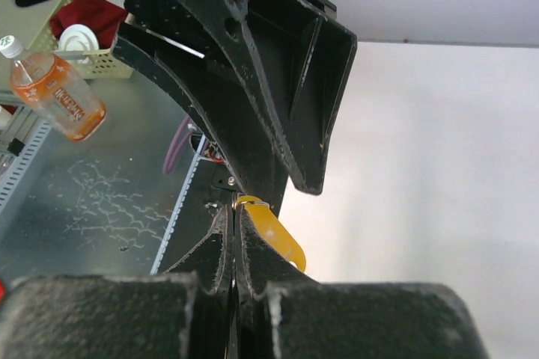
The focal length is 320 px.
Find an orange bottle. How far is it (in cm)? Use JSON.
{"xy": [51, 87], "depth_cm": 51.4}
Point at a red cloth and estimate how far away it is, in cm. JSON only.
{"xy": [96, 14], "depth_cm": 70.7}
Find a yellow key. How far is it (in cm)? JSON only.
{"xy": [275, 235], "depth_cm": 16.1}
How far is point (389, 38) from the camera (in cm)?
64.8
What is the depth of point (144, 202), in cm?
53.3
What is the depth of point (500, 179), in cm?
44.4
